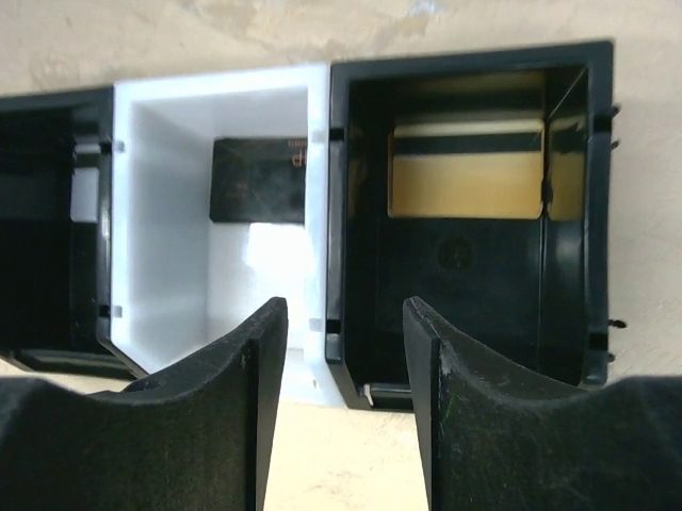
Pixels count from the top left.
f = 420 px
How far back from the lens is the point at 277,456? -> Somewhere near 29 cm.
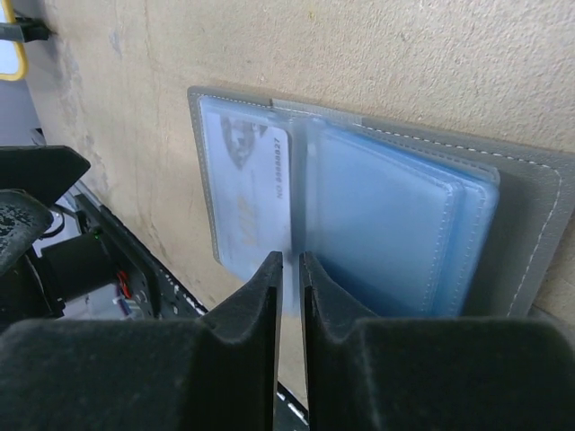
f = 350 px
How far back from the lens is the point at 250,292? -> Somewhere near 10 cm.
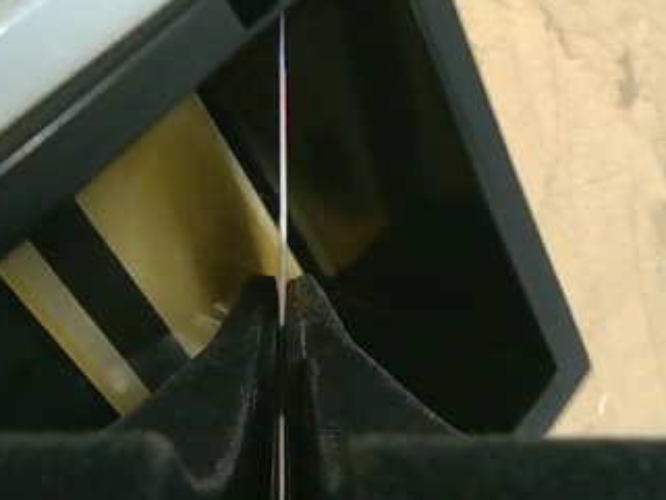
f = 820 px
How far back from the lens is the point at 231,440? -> Somewhere near 8 cm.
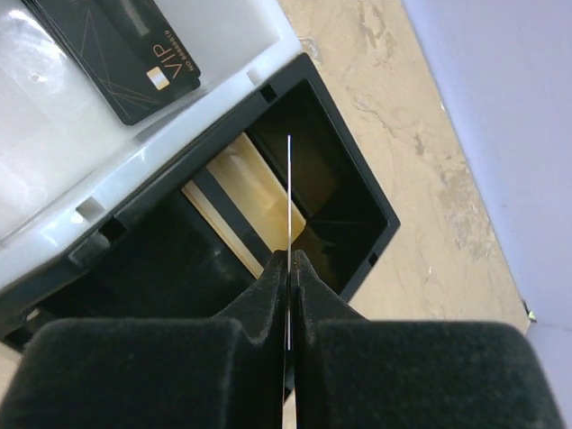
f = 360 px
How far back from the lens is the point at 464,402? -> Somewhere near 3 cm.
